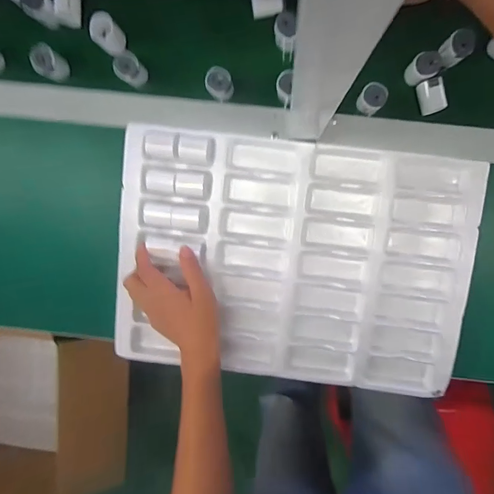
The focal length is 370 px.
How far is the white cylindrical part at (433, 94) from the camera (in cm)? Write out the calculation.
Endpoints: (427, 79), (435, 114)
Real span ≈ 4.5 cm
Apparent span = sqrt((435 - 427)^2 + (114 - 79)^2) = 36 px
Distance from the camera = focal length * real span / apparent span = 370 * 4.5 / 36 = 46.2 cm
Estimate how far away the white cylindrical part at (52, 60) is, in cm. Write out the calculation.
Endpoints: (30, 49), (67, 80)
Real span ≈ 6.2 cm
Apparent span = sqrt((67 - 30)^2 + (80 - 49)^2) = 48 px
Distance from the camera = focal length * real span / apparent span = 370 * 6.2 / 48 = 47.8 cm
